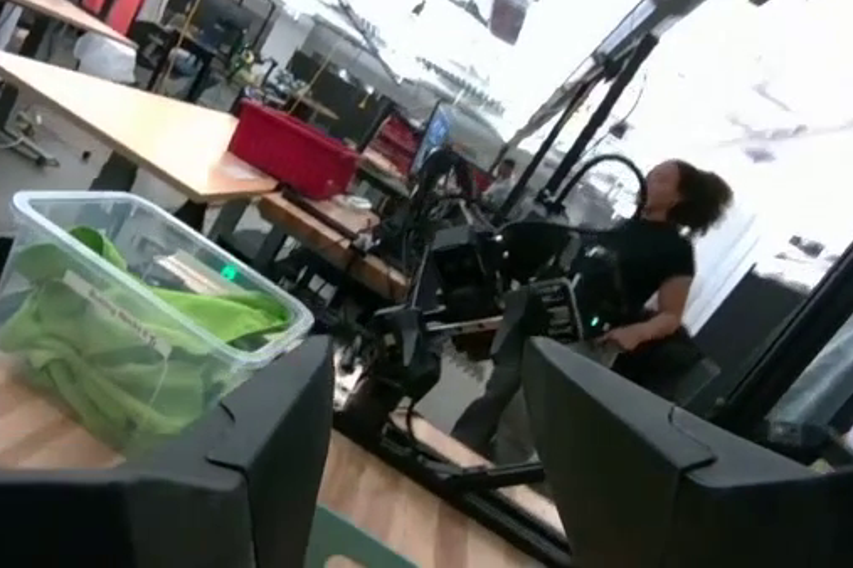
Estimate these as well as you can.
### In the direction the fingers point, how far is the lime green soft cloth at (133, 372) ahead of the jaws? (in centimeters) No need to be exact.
Looking down the gripper's axis, the fingertips are behind the lime green soft cloth at (133, 372) by 31 centimeters.

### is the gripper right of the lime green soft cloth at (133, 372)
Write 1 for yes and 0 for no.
1

